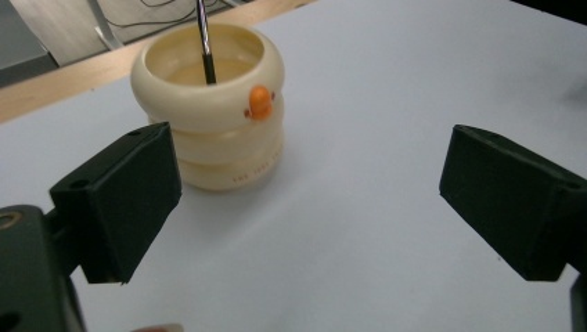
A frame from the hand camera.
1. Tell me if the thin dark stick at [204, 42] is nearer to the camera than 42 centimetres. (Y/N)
Y
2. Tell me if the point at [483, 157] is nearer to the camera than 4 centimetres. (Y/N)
N
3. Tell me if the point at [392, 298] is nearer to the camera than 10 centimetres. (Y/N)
N
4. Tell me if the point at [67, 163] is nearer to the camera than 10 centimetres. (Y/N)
N
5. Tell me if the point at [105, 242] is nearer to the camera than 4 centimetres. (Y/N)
N
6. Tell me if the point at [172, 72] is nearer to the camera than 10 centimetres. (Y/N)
N
